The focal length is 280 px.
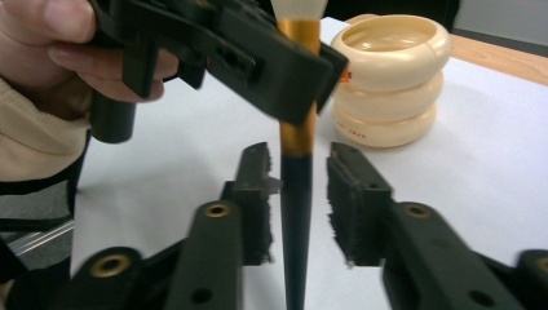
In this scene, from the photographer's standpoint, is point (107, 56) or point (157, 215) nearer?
point (107, 56)

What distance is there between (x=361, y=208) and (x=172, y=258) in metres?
0.050

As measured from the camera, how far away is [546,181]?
221 millimetres

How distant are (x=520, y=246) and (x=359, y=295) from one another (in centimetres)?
11.5

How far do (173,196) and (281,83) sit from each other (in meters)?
0.241

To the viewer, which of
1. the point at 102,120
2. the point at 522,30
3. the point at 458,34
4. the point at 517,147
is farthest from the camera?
the point at 458,34

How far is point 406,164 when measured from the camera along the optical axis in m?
0.261

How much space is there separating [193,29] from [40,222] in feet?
5.750

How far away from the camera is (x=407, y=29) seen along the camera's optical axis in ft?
0.876

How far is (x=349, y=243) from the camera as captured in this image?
81mm

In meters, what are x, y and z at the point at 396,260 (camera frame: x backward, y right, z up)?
(-0.069, 0.030, -0.026)

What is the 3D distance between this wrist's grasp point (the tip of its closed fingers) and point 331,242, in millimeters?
130

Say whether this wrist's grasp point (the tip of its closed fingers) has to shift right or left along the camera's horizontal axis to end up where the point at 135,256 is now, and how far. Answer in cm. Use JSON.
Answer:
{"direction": "left", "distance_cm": 3.9}

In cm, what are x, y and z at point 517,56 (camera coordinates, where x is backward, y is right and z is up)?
(-38.6, 33.7, 13.6)

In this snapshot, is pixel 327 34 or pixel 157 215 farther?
pixel 327 34

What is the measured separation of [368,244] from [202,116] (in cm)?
34.6

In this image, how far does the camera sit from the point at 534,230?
0.644 feet

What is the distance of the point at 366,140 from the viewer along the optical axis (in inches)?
10.70

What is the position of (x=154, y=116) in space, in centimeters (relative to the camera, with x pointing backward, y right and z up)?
(-41.6, -17.6, 5.6)

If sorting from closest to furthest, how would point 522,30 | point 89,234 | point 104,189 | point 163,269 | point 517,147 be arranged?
1. point 163,269
2. point 517,147
3. point 89,234
4. point 104,189
5. point 522,30

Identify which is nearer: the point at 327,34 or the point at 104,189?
the point at 104,189

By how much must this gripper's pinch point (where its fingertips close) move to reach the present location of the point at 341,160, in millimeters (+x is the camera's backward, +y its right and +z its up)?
(17, 14, 4)

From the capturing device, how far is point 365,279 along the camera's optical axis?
196 millimetres

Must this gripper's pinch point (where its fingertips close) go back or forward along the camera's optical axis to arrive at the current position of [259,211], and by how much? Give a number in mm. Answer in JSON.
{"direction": "back", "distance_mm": 35}

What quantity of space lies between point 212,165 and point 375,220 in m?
0.256

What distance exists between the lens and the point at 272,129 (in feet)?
1.118

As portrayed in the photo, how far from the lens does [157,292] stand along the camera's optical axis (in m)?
0.061
